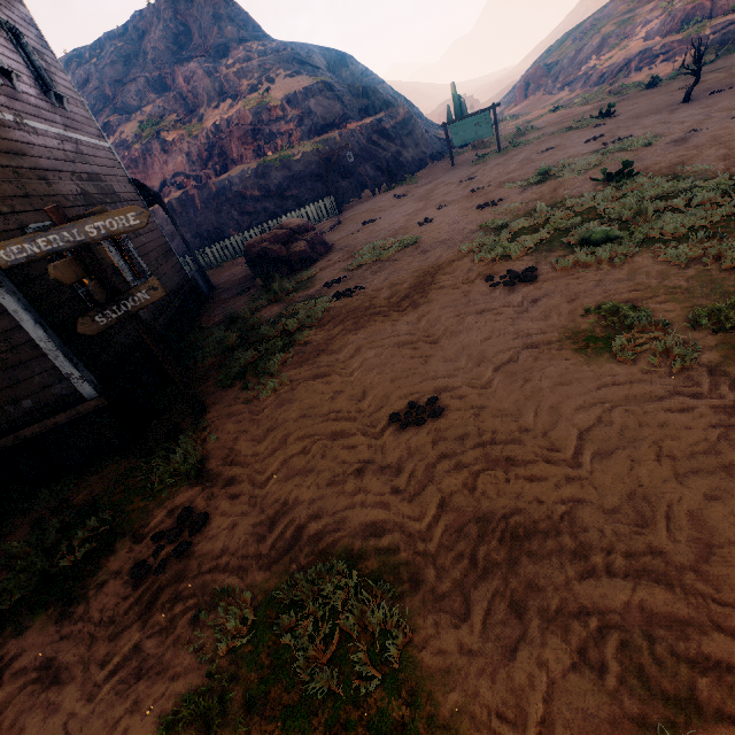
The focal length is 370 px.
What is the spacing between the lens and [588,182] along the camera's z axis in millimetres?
9602

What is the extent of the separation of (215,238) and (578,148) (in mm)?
17524

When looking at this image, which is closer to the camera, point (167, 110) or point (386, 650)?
point (386, 650)

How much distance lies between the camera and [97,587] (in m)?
3.68

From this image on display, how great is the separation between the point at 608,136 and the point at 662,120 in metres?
1.56

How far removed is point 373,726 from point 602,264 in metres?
6.35

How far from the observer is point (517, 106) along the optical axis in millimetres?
42406

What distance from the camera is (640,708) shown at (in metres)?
1.88

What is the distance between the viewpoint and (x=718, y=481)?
103 inches

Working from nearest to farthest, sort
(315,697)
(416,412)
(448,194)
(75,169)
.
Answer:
1. (315,697)
2. (416,412)
3. (75,169)
4. (448,194)

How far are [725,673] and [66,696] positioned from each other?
4.37m

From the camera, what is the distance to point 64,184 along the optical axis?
6.98 meters

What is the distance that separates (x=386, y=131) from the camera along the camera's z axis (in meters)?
23.0

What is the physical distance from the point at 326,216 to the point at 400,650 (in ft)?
62.6

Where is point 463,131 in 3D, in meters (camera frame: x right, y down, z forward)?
(5.12, -12.61, 19.64)

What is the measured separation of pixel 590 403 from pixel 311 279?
845 centimetres

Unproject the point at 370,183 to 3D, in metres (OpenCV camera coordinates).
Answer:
(0.16, -10.32, 20.58)

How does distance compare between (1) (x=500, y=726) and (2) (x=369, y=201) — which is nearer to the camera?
(1) (x=500, y=726)

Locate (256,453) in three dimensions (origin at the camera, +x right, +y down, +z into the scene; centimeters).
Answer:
(-139, 107, 461)

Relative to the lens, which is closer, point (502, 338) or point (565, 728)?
point (565, 728)

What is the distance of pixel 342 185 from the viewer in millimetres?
20453

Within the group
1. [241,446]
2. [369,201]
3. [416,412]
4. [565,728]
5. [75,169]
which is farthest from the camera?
[369,201]

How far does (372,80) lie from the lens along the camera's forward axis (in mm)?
40344
